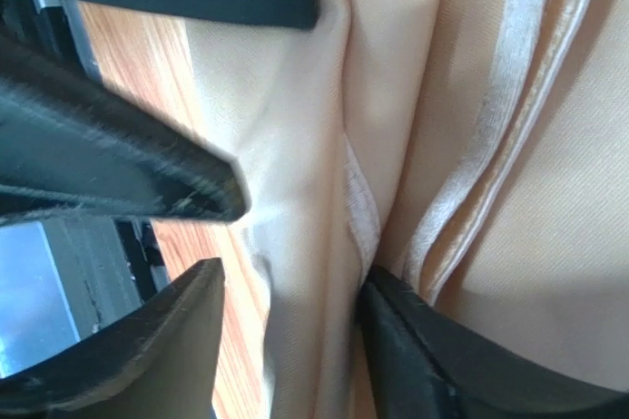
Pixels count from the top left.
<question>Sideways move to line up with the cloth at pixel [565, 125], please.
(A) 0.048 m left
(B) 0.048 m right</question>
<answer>B</answer>
